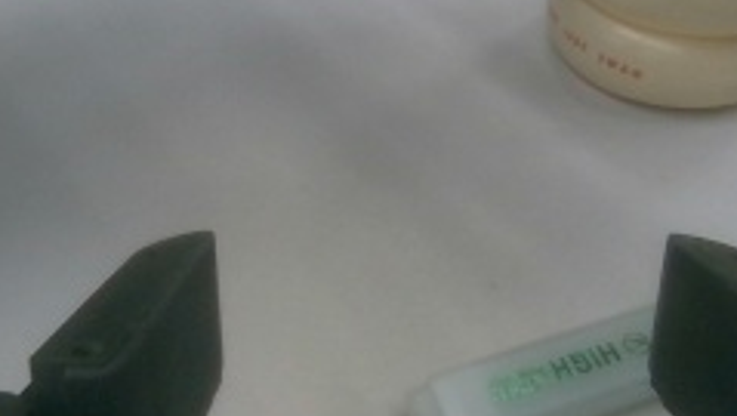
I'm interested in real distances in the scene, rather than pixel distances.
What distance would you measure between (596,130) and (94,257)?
7.44 inches

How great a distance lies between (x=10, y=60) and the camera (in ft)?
1.042

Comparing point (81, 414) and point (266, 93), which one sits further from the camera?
point (266, 93)

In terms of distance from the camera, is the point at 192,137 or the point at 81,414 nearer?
the point at 81,414

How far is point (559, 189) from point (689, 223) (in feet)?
0.143

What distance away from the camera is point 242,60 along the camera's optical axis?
30.2 centimetres

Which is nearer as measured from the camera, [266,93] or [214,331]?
[214,331]

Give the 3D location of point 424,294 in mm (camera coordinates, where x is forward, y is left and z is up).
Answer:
(212, -18, -27)

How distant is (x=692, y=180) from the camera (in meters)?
0.234

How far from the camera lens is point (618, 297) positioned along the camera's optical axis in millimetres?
205

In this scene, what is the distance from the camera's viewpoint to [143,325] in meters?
0.075

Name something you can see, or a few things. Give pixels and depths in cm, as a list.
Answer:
- highlighter (541, 380): 17.3 cm

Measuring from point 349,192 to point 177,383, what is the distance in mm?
164

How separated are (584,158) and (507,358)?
0.097 m

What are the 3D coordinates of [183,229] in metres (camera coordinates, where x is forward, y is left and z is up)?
(0.239, 0.066, -0.008)

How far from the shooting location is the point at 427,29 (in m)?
0.306

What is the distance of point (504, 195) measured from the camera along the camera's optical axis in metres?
0.236

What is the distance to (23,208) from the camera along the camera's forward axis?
9.95 inches
